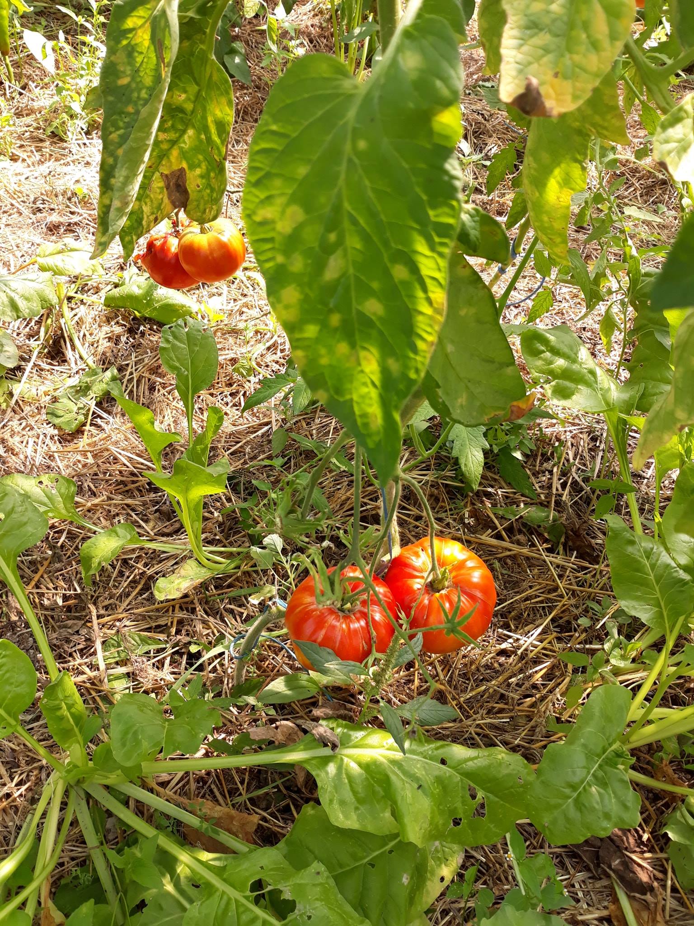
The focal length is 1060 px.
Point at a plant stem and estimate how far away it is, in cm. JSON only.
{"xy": [183, 816], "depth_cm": 75.5}
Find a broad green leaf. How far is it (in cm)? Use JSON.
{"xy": [420, 787], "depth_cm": 69.6}
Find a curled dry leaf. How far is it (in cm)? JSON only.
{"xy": [222, 822], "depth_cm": 78.2}
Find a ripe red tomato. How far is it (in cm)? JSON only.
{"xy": [340, 621], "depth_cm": 78.2}
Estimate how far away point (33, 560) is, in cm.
95.5
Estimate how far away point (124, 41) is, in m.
0.539
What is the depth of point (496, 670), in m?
0.892
